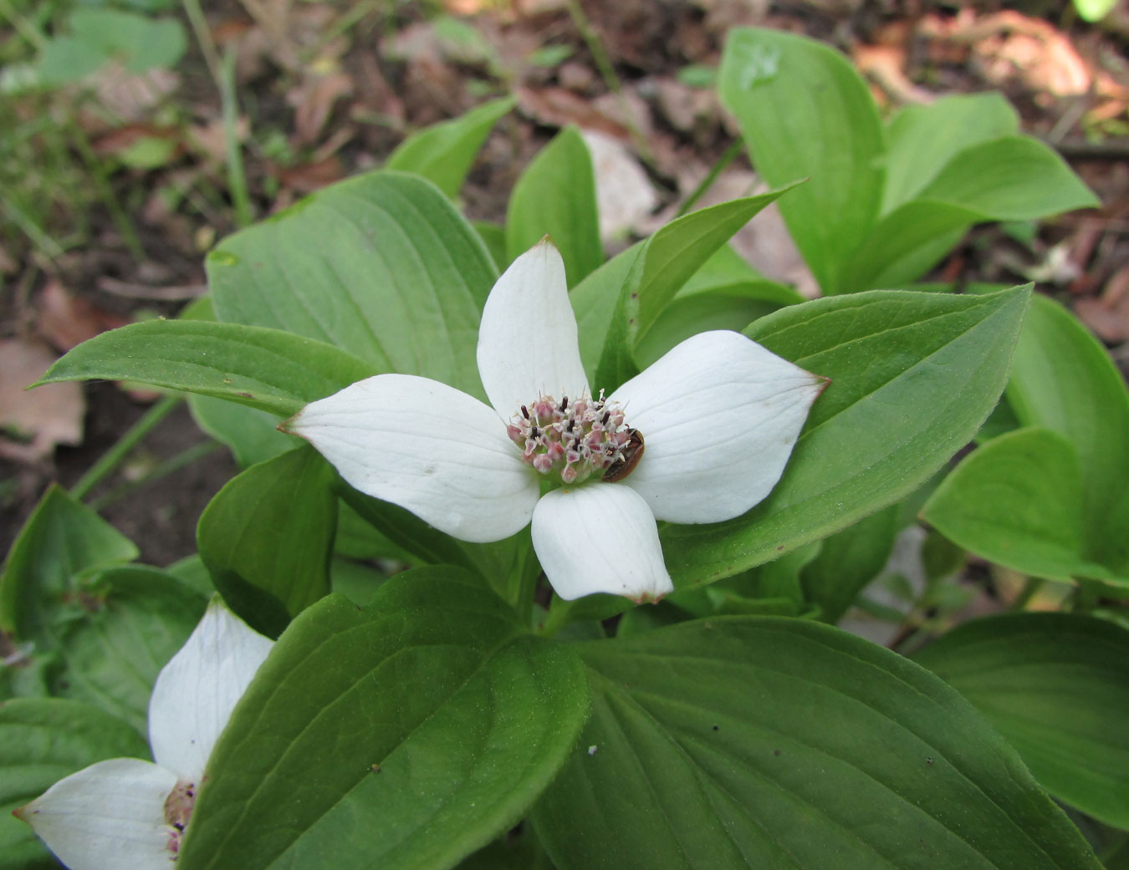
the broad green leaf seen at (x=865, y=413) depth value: 6cm.
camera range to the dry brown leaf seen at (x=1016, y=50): 18cm.
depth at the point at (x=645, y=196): 17cm.
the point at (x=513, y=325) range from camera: 7cm.
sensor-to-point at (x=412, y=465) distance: 6cm.
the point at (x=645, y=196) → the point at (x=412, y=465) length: 12cm.
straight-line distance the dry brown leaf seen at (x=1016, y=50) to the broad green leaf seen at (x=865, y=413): 15cm.
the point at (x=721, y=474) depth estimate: 6cm.
